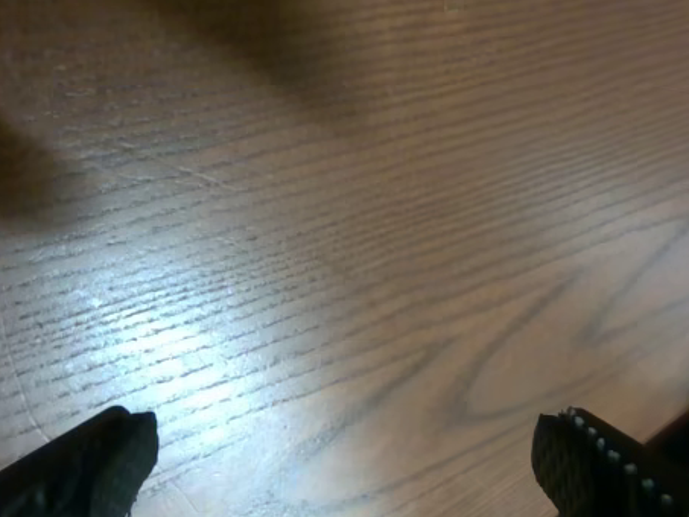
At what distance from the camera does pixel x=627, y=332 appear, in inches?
11.6 inches

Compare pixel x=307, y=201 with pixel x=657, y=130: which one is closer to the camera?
pixel x=307, y=201

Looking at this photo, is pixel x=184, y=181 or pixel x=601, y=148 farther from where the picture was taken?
pixel x=601, y=148

